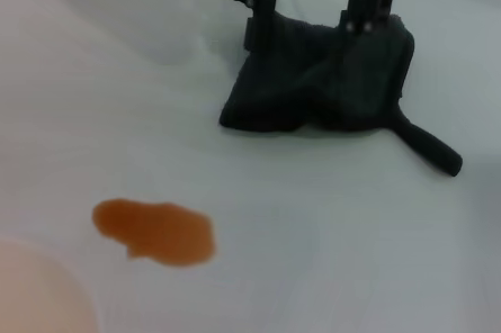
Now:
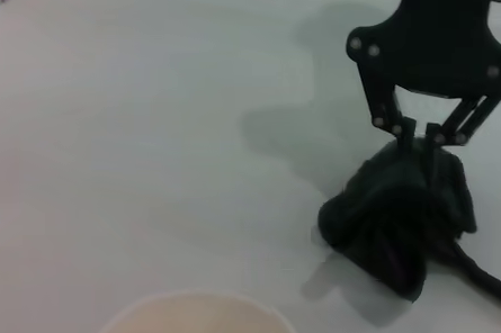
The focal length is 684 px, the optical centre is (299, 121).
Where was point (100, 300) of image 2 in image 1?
out of view
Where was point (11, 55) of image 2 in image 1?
out of view
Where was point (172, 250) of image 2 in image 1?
out of view
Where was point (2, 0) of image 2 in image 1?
out of view
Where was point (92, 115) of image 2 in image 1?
out of view
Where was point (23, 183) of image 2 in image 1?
out of view
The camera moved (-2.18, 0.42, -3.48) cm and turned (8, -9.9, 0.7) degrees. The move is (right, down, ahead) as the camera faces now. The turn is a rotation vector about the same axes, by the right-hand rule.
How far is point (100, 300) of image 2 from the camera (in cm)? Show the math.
In image 1: out of view, so can't triangulate
Estimated depth ≈ 33.4 cm
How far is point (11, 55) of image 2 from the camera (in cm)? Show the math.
In image 1: out of view, so can't triangulate
Estimated depth ≈ 51.8 cm
